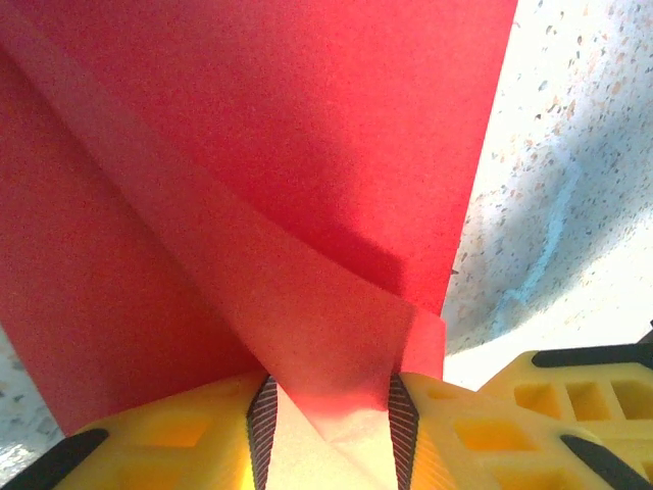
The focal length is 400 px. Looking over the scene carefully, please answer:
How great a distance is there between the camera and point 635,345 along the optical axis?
4.28 inches

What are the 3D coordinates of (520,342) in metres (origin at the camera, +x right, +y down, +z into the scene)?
(0.087, 0.044, 0.177)

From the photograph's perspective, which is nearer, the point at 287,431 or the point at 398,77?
the point at 398,77

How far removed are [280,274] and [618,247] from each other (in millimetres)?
196

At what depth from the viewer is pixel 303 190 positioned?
0.234ft

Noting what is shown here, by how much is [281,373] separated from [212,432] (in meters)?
0.027

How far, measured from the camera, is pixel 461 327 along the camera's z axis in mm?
137

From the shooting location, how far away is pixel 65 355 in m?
0.061

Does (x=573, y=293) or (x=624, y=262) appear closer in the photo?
(x=573, y=293)

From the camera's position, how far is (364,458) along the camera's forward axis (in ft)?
0.426

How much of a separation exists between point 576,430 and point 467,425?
0.054 ft

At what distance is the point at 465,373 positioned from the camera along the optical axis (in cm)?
15.7

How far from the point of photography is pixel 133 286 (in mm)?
62

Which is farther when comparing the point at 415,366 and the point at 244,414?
the point at 415,366

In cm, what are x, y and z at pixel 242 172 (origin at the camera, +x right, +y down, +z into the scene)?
(-1.4, -1.2, 6.4)

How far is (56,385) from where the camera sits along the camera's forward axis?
0.063 meters

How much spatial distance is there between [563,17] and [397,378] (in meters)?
0.093
